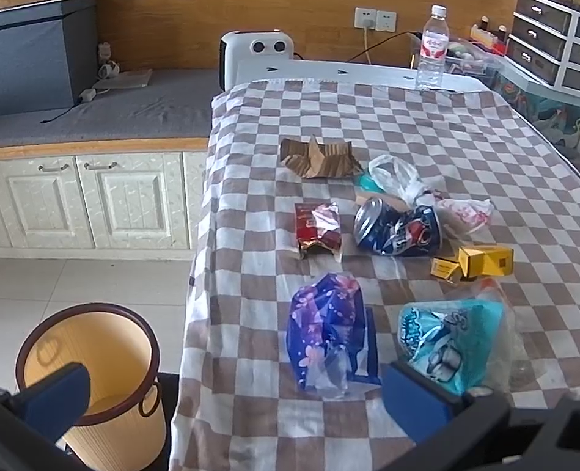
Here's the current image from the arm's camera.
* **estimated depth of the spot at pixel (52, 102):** 1.35 m
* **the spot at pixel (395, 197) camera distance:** 0.62 m
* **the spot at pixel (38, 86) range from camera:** 1.31 m
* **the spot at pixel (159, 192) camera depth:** 1.39 m
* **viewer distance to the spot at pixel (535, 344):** 0.43 m
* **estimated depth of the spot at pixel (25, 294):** 1.39 m
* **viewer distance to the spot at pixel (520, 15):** 1.35 m
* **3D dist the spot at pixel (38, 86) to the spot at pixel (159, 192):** 0.57 m
